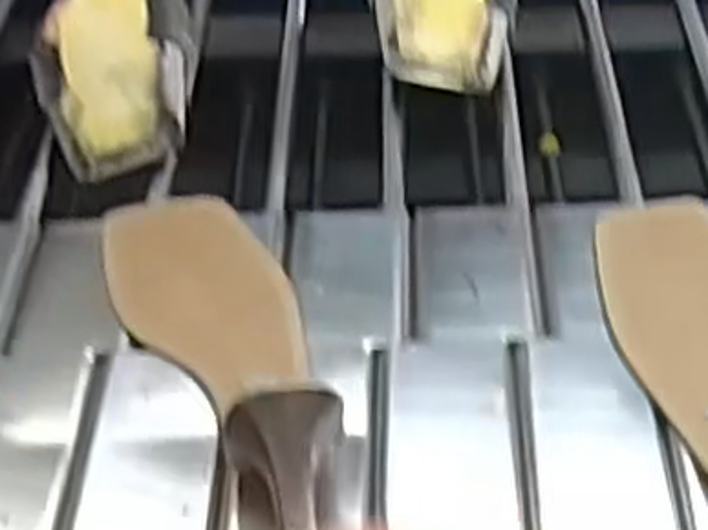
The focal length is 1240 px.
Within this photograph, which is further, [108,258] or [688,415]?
[108,258]

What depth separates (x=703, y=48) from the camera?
76.8cm

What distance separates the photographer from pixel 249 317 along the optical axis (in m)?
0.594

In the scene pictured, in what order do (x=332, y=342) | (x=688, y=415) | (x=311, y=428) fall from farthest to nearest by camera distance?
(x=332, y=342), (x=688, y=415), (x=311, y=428)

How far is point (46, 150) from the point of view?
0.700 meters

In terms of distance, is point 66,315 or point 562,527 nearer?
point 562,527

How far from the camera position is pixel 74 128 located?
68.5cm

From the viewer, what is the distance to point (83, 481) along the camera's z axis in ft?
1.758

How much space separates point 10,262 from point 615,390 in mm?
307

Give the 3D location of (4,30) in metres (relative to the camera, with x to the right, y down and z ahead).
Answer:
(-0.222, -0.150, 0.812)

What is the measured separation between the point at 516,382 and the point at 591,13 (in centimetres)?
33.7

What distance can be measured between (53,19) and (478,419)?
33.4 cm

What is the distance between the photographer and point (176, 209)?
2.126 feet

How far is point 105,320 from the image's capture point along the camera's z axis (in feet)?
1.971

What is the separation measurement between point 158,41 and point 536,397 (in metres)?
0.298

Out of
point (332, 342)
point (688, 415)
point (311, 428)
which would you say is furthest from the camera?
point (332, 342)

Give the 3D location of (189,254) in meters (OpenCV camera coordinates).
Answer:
(-0.081, -0.005, 0.621)

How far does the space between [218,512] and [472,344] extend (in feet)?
0.471

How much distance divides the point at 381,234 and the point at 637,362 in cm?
15.3

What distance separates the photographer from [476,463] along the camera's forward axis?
53.2cm

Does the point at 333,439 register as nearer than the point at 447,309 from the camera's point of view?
Yes

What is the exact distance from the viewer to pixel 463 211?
0.652 m

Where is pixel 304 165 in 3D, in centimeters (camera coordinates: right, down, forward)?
(-4.0, -8.2, 102.9)
